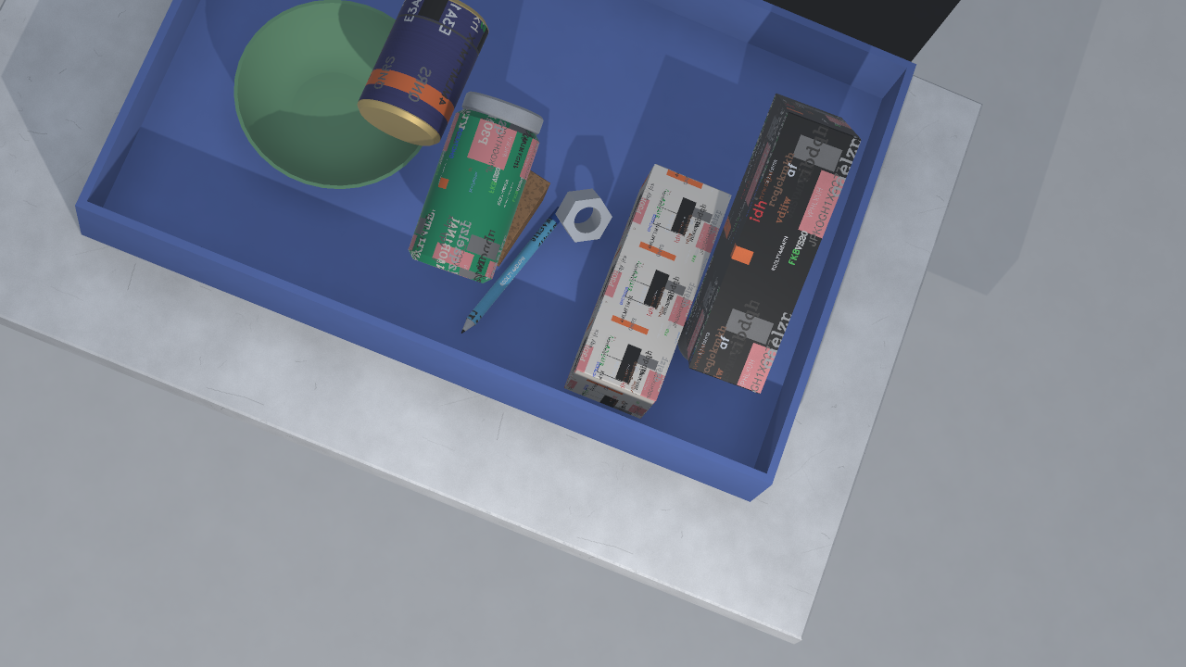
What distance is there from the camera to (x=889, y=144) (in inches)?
70.65

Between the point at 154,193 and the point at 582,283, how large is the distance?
0.367m

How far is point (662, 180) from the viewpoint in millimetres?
1758

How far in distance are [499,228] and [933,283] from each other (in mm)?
1269

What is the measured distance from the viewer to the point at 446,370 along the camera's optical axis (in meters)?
1.723

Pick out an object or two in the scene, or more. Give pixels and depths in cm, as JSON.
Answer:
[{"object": "jar", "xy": [476, 187], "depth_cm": 166.7}, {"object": "pen", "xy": [511, 271], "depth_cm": 177.4}]

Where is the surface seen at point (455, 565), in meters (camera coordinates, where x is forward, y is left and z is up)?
(2.624, 0.172, -0.290)

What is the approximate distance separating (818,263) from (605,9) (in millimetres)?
295

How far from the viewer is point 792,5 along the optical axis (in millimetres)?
2461

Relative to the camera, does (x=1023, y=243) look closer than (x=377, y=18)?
No

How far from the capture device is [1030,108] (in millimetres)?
2927

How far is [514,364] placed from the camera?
1.763 meters

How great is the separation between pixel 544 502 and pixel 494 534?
915 millimetres

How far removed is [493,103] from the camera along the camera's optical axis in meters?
1.670

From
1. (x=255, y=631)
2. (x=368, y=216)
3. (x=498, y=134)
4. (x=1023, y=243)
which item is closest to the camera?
(x=498, y=134)

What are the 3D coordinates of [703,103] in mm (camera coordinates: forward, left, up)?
(1855, -98, 204)

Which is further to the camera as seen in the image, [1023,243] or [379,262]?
[1023,243]

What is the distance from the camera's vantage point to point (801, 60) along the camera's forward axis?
1872 millimetres
